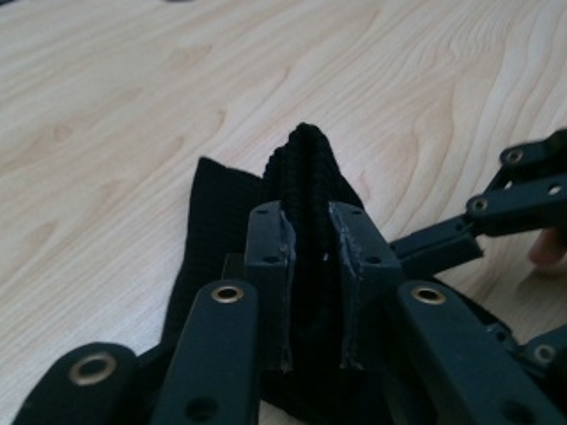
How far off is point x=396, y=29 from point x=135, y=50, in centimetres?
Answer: 20.2
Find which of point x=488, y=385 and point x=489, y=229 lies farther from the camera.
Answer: point x=489, y=229
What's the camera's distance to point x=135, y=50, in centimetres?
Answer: 28.1
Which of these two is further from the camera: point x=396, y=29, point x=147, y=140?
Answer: point x=396, y=29
